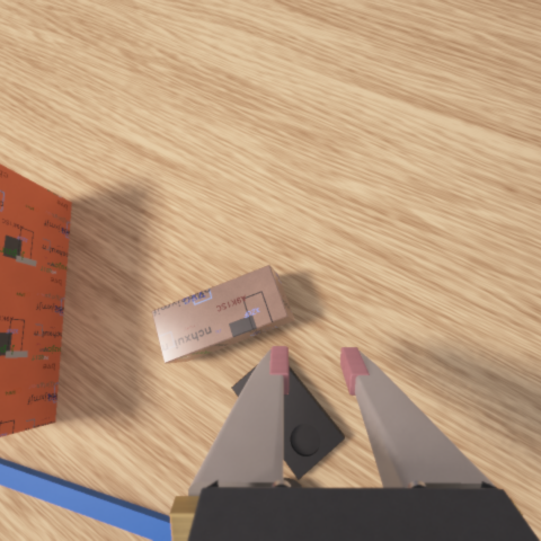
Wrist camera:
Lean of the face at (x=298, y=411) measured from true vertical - 90 deg
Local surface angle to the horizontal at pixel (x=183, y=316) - 0 deg
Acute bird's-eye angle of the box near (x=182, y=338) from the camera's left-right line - 19 deg
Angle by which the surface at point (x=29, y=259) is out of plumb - 0 deg
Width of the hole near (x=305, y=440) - 2 centimetres
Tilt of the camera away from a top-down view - 17 deg
